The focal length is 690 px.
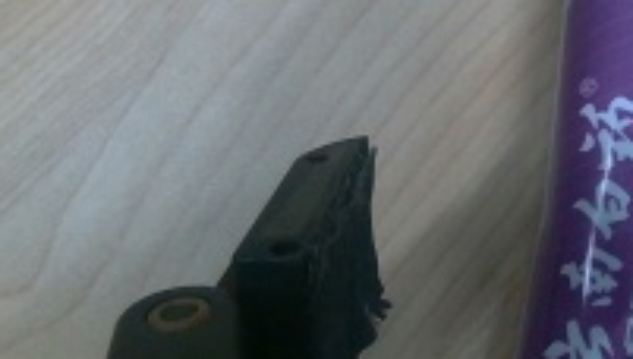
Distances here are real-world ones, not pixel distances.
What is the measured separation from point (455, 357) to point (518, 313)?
0.016 metres

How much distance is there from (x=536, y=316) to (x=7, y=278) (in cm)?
11.7

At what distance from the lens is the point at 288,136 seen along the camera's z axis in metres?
0.153

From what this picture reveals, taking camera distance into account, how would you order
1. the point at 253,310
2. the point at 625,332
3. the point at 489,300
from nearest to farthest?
the point at 253,310 → the point at 625,332 → the point at 489,300

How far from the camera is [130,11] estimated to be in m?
0.162

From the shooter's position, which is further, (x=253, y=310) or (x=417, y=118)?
(x=417, y=118)

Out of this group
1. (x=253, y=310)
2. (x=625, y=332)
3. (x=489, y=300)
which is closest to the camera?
(x=253, y=310)

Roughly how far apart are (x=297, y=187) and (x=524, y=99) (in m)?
0.069

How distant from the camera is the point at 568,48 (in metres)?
0.123

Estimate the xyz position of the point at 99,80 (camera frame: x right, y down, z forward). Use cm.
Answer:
(-4.7, -2.2, 16.4)

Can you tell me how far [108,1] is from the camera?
16.4cm

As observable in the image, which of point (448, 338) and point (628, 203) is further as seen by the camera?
point (448, 338)

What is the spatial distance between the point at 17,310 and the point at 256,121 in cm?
6.7

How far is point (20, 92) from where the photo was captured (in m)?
0.168

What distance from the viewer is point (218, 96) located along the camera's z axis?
0.157 m

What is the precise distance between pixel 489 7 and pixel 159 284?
0.094 metres

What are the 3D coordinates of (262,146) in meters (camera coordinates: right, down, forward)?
(-0.011, -0.007, 0.154)

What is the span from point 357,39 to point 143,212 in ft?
0.198

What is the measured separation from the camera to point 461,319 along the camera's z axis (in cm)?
14.3

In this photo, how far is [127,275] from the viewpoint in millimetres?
161

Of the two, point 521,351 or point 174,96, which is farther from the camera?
point 174,96

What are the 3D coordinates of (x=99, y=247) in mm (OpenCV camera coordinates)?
(-46, 15, 162)

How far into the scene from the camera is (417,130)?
0.146m
